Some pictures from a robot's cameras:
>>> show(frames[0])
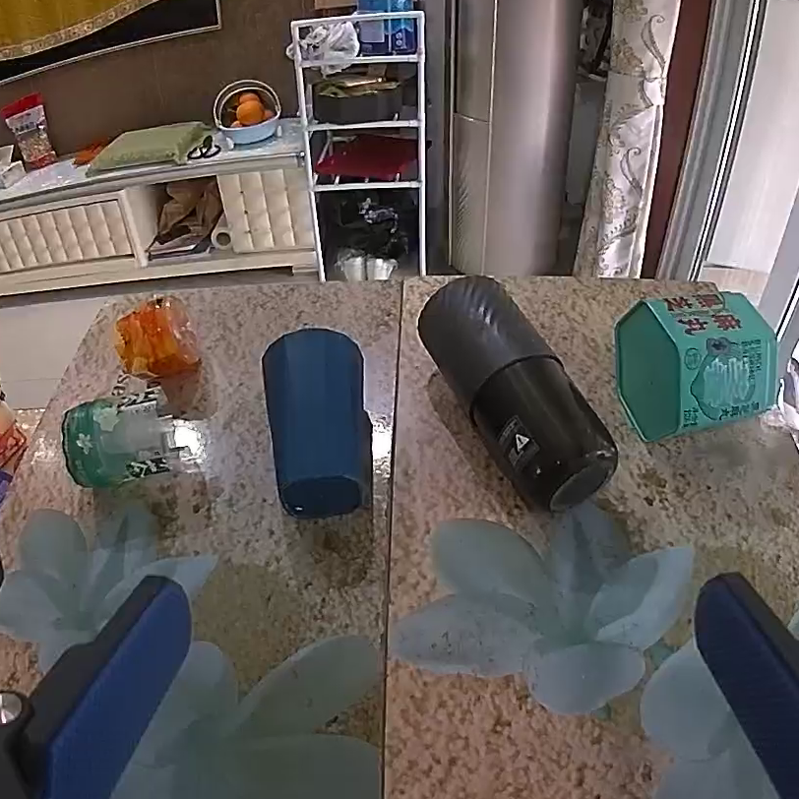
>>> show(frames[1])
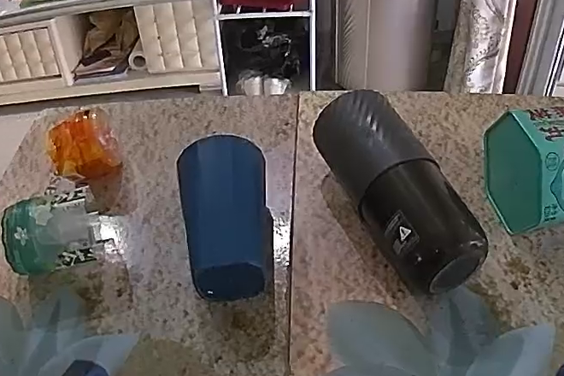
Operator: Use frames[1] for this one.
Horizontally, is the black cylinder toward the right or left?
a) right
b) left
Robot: a
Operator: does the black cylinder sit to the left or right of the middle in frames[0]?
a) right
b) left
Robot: a
